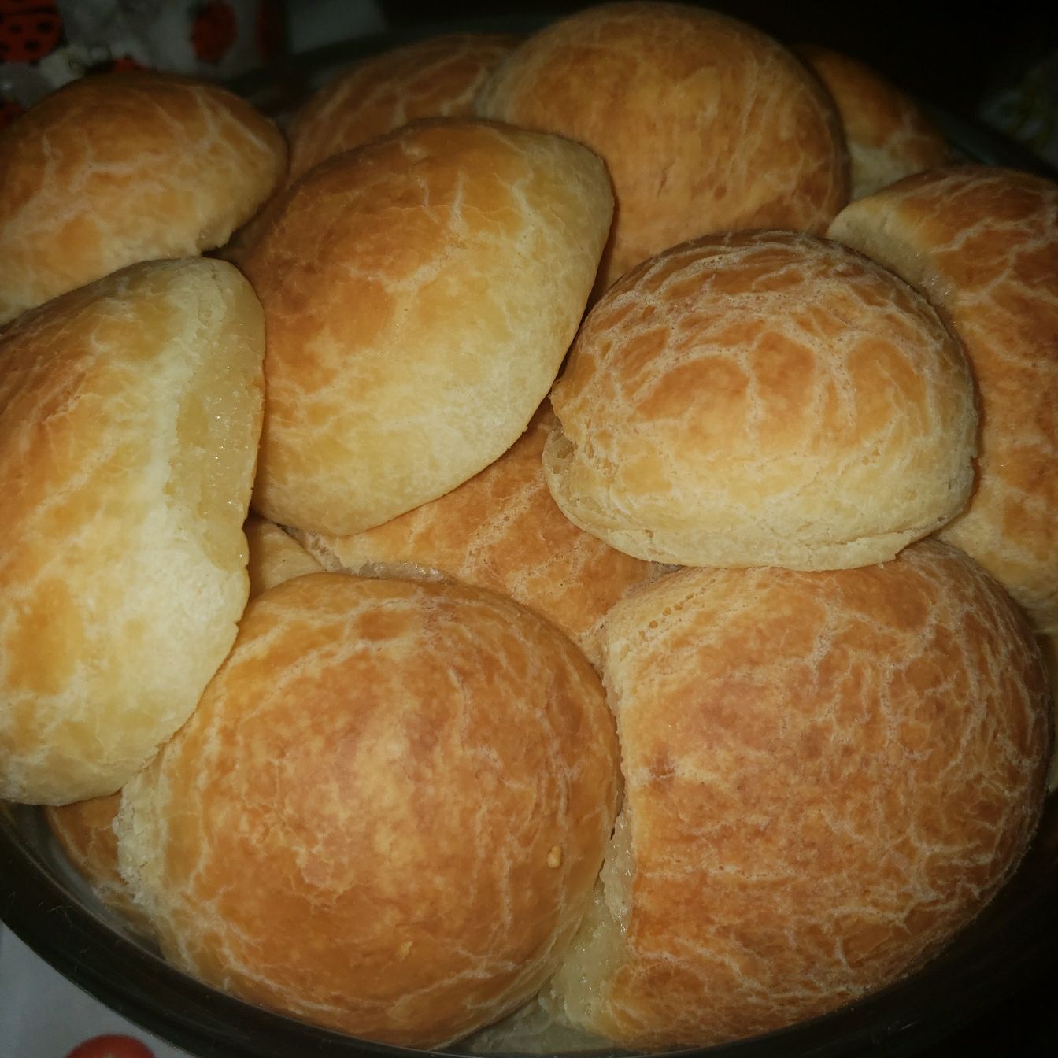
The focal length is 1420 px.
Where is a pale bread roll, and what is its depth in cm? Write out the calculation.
Location: (802, 790)
Endpoints: (608, 1032), (980, 571)
Span in the image = sqrt((980 - 608)^2 + (1032 - 571)^2) = 592 px
Physical span: about 9.2 cm
Depth = focal length * physical span / span in the image = 1420 * 9.2 / 592 = 22.1 cm
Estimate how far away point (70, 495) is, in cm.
21.0
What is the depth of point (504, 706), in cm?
22.3
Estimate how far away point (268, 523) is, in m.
0.265
